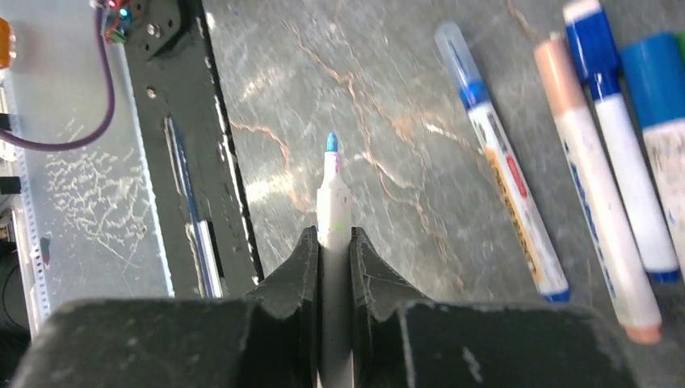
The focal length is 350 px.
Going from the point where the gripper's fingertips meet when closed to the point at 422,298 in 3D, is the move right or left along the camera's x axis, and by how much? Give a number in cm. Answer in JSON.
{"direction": "right", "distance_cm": 2.0}

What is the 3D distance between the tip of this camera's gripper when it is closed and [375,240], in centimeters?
5.9

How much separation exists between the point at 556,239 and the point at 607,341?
0.140 meters

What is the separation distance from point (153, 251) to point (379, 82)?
0.907 feet

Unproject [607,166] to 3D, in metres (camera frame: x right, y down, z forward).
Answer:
(0.104, -0.011, 0.135)

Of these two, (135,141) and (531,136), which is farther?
(135,141)

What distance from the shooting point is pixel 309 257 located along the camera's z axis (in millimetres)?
106

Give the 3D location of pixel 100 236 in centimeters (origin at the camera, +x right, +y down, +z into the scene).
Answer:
(-28.0, 4.8, 40.3)

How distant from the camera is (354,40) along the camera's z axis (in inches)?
8.03

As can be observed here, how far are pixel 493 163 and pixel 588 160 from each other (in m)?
0.035

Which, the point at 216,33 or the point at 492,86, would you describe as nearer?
the point at 492,86

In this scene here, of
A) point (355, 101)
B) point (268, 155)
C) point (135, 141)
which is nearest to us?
point (355, 101)

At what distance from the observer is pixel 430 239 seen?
185mm

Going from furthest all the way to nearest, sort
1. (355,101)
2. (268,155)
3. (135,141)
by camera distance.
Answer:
(135,141)
(268,155)
(355,101)

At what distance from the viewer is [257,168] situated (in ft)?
0.839

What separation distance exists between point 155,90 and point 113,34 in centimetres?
7.8

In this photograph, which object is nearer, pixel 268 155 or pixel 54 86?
pixel 268 155

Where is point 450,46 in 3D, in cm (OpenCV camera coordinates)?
(5.1, -6.9, 16.2)

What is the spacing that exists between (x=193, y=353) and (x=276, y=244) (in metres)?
0.221

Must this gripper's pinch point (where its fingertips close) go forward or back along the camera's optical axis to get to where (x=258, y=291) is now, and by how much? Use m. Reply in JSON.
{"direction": "back", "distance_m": 0.066}

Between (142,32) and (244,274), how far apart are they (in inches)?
9.41

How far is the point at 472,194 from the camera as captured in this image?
0.563 feet

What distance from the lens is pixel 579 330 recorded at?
3.3 cm

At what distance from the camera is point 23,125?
0.533 meters

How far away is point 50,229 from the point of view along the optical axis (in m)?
0.494

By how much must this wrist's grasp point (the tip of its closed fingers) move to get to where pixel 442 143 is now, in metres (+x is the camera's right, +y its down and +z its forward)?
(0.053, -0.043, 0.029)

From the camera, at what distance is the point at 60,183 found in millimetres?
466
